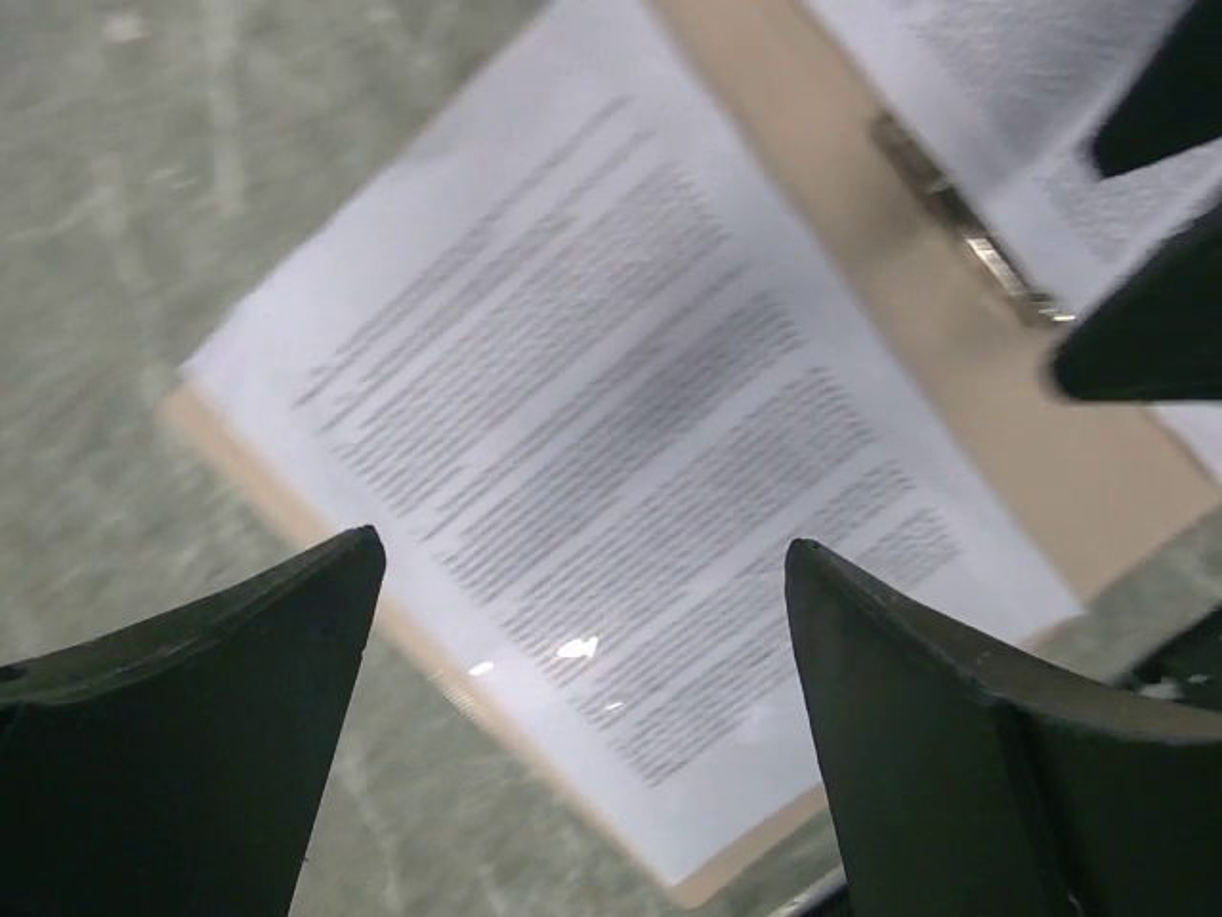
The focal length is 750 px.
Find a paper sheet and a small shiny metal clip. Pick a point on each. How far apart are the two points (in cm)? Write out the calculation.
Paper sheet: at (569, 358), depth ~ 27.8 cm
Small shiny metal clip: at (1037, 310), depth ~ 27.7 cm
Difference across the image ~ 17.5 cm
Depth difference = 27.8 - 27.7 = 0.1 cm
Total distance = sqrt(difference across the image**2 + depth difference**2) = sqrt(17.5**2 + 0.1**2) = 17.5 cm
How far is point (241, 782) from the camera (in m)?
0.096
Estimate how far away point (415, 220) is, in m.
0.267
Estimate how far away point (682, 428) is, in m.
0.285
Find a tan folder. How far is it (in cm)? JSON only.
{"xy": [1096, 482], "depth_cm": 29.2}
